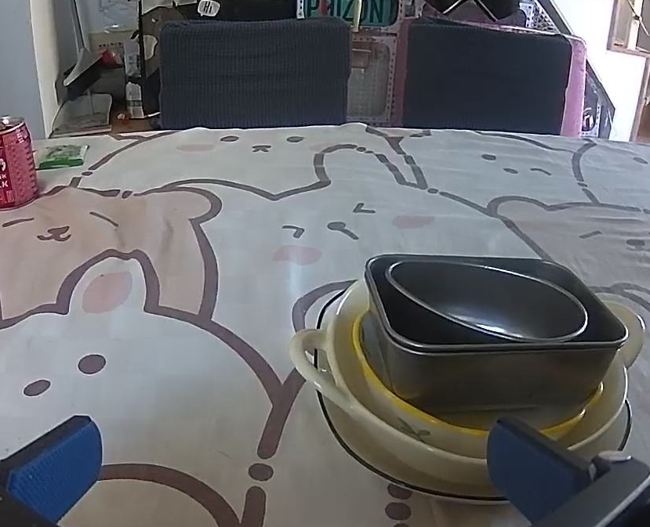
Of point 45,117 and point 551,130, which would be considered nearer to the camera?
point 551,130

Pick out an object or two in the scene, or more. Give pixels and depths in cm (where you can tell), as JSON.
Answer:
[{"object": "yellow bowl", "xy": [563, 424], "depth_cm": 27.5}, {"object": "small dark oval bowl", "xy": [484, 312]}, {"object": "white plate", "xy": [398, 459], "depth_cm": 28.6}, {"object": "cream two-handled bowl", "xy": [320, 349], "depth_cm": 33.6}, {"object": "small green packet", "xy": [63, 155], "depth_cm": 71.6}, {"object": "dark rectangular pan", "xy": [492, 373], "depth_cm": 27.4}]

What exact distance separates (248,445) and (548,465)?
0.837ft

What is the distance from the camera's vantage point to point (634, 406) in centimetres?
37.5

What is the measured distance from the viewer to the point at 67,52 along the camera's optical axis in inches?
92.03

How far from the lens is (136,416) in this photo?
35.1cm

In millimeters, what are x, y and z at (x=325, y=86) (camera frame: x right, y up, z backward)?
(4, 367, -1178)

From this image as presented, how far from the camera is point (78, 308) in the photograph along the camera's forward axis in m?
0.441

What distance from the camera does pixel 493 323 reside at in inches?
13.52

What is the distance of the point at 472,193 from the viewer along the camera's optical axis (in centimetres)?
66.1

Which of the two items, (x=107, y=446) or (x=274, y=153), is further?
(x=274, y=153)

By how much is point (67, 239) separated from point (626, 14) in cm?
255.7

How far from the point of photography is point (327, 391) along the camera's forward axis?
300mm

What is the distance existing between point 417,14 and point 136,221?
6.127ft

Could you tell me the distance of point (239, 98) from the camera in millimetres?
1145

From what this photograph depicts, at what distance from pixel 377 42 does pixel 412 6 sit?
0.204 metres

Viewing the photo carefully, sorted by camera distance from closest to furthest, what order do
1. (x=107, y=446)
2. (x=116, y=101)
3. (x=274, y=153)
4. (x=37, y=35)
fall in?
(x=107, y=446) → (x=274, y=153) → (x=37, y=35) → (x=116, y=101)

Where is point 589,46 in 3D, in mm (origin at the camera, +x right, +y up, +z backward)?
(1162, 954, -2257)
